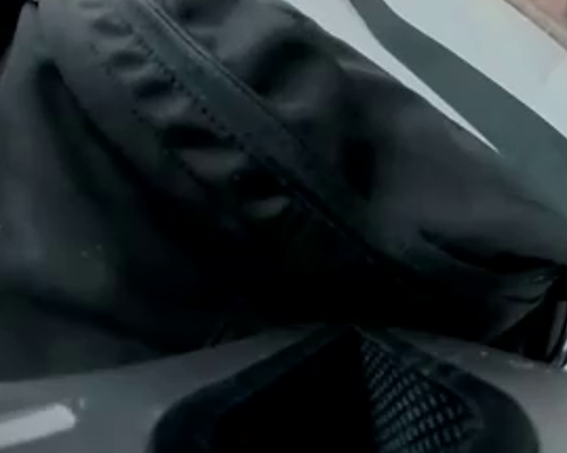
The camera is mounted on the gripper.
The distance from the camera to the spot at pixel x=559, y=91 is 182 mm.
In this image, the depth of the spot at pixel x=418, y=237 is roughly 95 mm.
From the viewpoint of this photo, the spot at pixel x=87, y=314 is 95 mm away.
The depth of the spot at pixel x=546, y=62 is 222 mm.
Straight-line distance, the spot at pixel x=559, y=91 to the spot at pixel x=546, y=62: 79 mm.
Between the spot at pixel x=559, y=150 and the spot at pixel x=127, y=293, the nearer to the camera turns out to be the spot at pixel x=127, y=293.
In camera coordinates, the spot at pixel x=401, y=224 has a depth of 90 mm.
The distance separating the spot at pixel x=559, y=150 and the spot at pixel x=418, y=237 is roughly 130 mm.
